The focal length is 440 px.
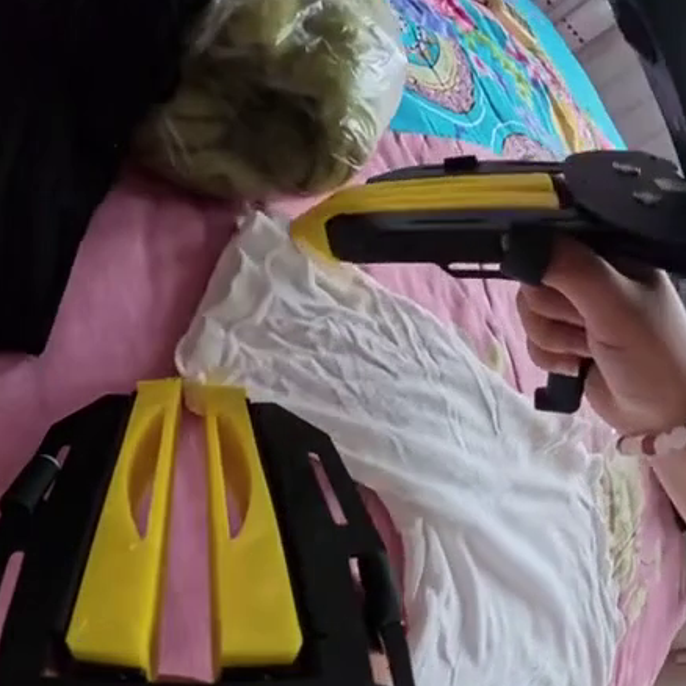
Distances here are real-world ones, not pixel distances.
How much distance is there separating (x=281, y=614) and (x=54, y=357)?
0.425 feet

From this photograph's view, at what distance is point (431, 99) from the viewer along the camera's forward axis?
39.2 centimetres

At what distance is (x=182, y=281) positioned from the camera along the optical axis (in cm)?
18.4

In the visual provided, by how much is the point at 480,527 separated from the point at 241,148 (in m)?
0.246

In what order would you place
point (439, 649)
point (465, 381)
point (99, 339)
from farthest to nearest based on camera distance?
point (465, 381)
point (439, 649)
point (99, 339)

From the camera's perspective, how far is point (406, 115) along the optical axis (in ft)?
1.145

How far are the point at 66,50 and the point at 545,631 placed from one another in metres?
0.490

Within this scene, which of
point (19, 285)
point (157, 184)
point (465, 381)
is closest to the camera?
point (19, 285)

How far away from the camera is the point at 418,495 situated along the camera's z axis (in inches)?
8.74

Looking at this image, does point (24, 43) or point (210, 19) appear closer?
point (24, 43)

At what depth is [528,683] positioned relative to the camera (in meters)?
0.281

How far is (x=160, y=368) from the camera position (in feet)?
0.538

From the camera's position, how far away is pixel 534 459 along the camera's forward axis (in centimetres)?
31.9

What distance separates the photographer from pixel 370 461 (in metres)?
0.206

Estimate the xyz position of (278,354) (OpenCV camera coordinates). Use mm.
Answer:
(-29, 5, 196)

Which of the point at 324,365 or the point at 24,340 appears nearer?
the point at 24,340

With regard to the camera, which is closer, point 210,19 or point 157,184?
point 210,19

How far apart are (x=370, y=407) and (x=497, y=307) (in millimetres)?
169

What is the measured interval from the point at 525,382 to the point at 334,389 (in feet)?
0.634

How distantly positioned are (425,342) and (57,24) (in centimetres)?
24.6

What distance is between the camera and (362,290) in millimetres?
240

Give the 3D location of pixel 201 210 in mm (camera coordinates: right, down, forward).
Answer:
(-66, -66, 203)

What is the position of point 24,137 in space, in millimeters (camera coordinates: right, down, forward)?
(-109, -81, 123)
